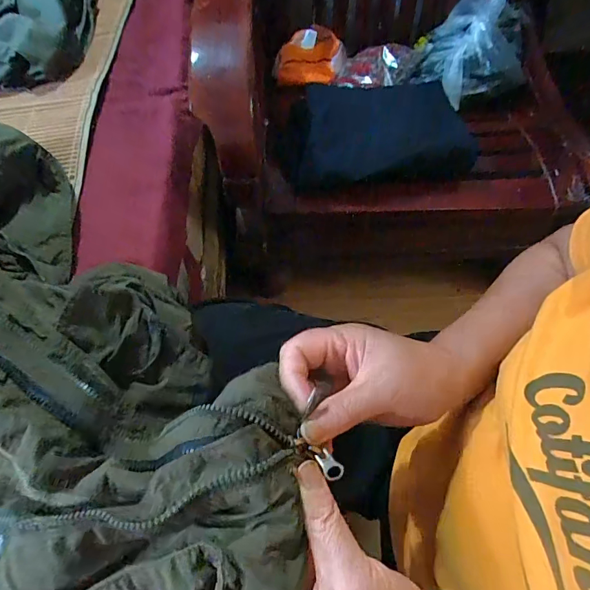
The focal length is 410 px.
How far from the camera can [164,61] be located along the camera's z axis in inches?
25.17

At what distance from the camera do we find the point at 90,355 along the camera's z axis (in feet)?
1.062

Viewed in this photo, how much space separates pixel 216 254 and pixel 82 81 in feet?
0.988

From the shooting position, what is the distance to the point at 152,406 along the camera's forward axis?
0.328 meters

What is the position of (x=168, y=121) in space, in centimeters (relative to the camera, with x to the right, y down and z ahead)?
(-17.6, -24.2, 56.2)

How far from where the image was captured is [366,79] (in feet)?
2.458

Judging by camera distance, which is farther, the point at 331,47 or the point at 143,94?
the point at 331,47

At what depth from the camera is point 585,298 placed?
0.240m

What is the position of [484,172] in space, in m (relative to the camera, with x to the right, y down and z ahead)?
(0.307, -0.200, 0.651)

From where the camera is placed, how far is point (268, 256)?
75.9cm

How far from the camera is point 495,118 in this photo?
740 millimetres

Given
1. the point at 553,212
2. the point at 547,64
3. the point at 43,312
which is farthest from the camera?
the point at 547,64

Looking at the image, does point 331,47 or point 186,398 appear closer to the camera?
point 186,398

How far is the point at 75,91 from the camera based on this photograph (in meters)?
0.538

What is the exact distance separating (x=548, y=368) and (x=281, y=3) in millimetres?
1013

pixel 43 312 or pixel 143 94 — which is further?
pixel 143 94

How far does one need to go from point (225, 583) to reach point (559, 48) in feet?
3.076

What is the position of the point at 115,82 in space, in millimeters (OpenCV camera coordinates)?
(-246, -294, 555)

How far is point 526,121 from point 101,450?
86.1 cm

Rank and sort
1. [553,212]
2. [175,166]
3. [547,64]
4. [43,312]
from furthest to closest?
[547,64] > [553,212] > [175,166] > [43,312]

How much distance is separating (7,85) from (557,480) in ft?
2.444

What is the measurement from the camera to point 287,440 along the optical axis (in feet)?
0.794
